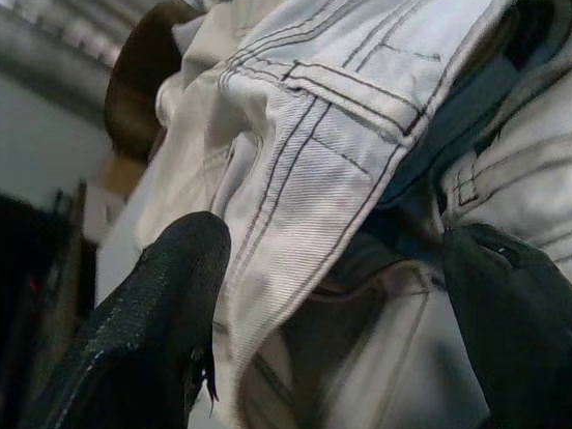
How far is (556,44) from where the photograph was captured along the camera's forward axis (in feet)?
0.429

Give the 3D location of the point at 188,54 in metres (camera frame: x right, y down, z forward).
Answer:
(-0.079, -0.129, 0.335)

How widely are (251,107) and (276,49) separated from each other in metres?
0.027

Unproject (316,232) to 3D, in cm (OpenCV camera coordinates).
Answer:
(0.8, 0.5, 10.7)

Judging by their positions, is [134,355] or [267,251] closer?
[134,355]

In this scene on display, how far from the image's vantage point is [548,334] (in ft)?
0.206

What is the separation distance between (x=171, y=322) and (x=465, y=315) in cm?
6.1

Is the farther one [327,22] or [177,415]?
[327,22]

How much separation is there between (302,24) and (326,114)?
6.7cm

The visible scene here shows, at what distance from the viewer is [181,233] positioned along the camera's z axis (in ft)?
0.285

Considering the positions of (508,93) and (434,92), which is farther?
(508,93)

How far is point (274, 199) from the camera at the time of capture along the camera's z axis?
0.117m

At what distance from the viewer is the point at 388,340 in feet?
0.582

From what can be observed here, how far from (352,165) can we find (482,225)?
0.033 meters

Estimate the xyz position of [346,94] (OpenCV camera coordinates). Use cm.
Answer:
(1.6, -3.1, 10.8)

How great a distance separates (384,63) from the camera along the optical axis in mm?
109

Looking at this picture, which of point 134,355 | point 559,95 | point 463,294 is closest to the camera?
point 134,355

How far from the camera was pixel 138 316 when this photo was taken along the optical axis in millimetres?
63

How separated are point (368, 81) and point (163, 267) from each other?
0.070 meters

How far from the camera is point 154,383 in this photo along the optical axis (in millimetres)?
62

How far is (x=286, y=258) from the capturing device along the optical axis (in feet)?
0.365

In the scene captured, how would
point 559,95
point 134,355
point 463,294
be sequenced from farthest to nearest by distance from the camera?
point 559,95, point 463,294, point 134,355

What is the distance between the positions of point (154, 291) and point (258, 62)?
0.376 feet
